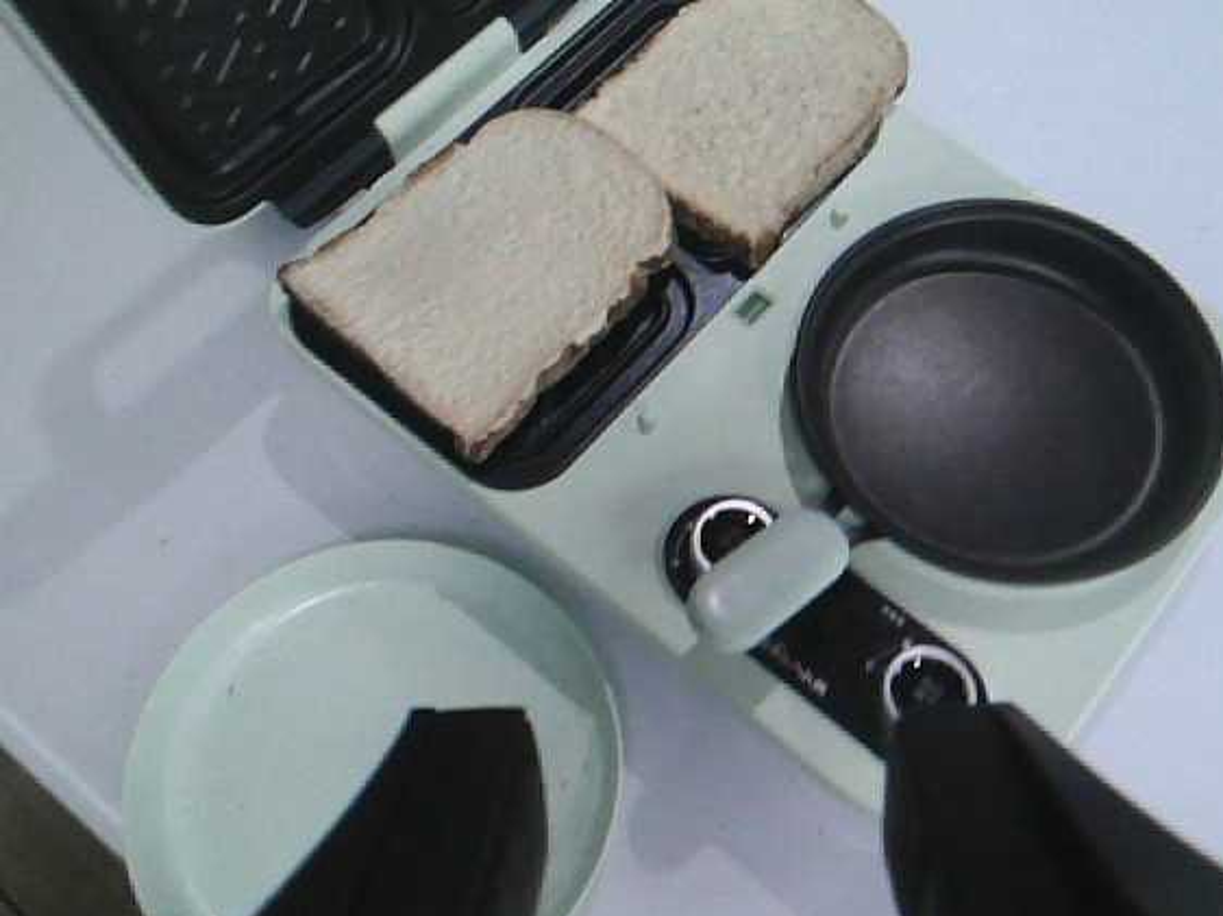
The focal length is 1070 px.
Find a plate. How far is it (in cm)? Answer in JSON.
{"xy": [283, 701], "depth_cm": 42.7}
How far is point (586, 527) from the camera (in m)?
0.399
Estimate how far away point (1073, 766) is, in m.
0.097
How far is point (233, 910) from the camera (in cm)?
39.9
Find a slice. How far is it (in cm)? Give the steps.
Position in the image: (482, 281)
Edges: (380, 367), (604, 136)
Size in pixels = √((604 - 380)² + (367 - 136)²) = 322 px
Actual size ≈ 13.2 cm
Depth = focal length · actual size / size in pixels = 1070 · 13.2 / 322 = 43.9 cm
